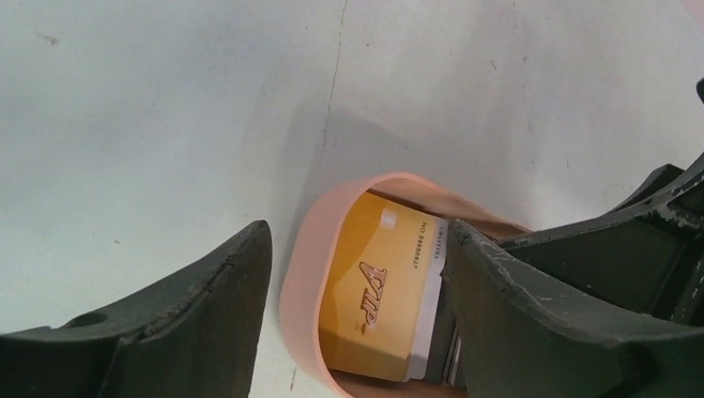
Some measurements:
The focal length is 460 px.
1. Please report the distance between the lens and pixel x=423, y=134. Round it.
about 27 cm
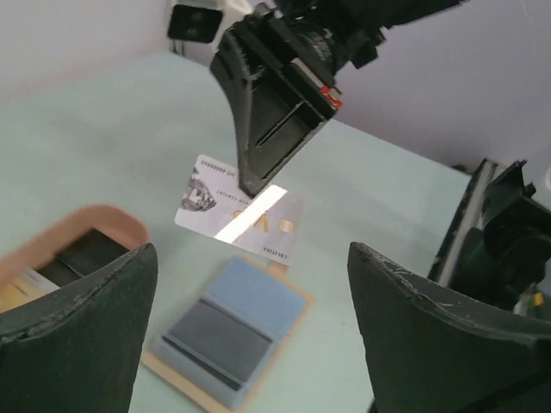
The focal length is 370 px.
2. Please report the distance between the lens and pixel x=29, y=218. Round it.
about 43 cm
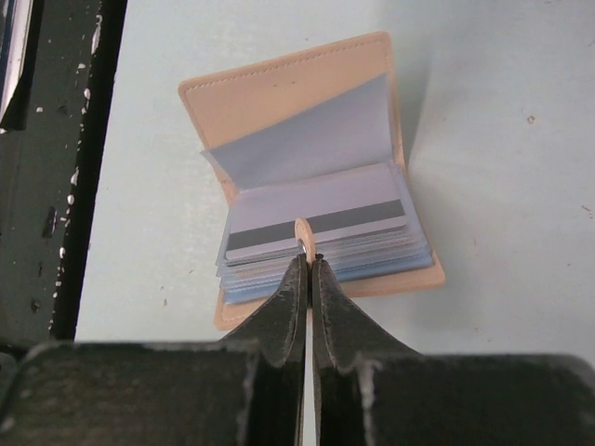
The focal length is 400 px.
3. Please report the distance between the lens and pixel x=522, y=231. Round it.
about 21 cm
